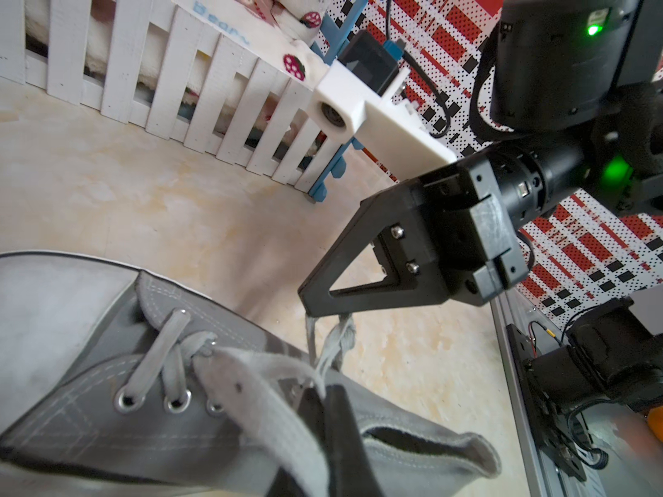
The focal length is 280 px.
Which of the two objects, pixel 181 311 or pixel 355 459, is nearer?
pixel 355 459

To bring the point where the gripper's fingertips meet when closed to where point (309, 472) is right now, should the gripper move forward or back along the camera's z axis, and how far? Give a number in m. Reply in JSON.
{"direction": "back", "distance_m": 0.034}

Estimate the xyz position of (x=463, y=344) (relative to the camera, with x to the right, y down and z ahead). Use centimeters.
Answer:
(16.6, 11.3, 36.2)

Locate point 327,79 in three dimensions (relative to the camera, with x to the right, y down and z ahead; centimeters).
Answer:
(-0.2, -8.8, 15.4)

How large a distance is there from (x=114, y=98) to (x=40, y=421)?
8.73 inches

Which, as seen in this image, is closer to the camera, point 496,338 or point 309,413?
point 309,413

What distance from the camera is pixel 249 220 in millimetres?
253

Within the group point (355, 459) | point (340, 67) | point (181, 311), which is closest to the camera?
point (355, 459)

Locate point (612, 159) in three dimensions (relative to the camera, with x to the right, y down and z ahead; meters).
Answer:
(0.177, -0.053, 0.183)

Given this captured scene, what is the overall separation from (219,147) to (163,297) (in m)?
0.188

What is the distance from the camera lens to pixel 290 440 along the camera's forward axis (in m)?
0.067

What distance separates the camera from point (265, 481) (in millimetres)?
104

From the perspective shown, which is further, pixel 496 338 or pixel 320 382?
pixel 496 338

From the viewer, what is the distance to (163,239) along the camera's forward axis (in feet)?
0.618

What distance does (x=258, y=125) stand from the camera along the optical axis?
26.9cm

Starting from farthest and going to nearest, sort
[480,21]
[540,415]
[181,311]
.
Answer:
[480,21], [540,415], [181,311]

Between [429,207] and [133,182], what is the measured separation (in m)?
0.207

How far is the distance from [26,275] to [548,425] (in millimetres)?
481

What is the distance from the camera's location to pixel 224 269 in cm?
20.5

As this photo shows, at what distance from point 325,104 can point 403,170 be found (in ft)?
0.213

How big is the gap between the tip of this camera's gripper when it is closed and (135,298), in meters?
0.091

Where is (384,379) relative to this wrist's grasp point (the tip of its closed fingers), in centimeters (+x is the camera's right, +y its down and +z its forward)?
(4.8, 5.5, 14.5)

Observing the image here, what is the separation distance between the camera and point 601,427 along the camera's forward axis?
0.463 m

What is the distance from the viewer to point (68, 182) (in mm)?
171

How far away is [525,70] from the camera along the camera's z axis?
0.163 meters

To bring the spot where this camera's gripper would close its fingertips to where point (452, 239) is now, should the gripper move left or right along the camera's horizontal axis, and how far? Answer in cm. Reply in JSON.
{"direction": "right", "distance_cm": 7.0}

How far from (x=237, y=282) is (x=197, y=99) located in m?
0.154
